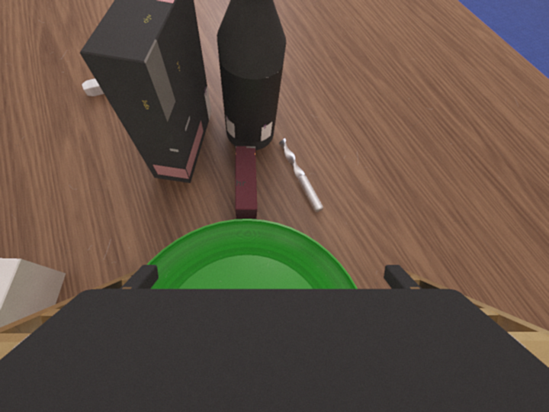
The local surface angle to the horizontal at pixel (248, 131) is 90 degrees.
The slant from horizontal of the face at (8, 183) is 0 degrees.
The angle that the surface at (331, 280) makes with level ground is 31 degrees.
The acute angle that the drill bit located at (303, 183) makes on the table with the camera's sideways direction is 66 degrees.
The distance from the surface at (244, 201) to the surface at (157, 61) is 5.1 inches.
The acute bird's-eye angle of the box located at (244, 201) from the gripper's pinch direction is 87 degrees.
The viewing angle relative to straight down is 26 degrees.
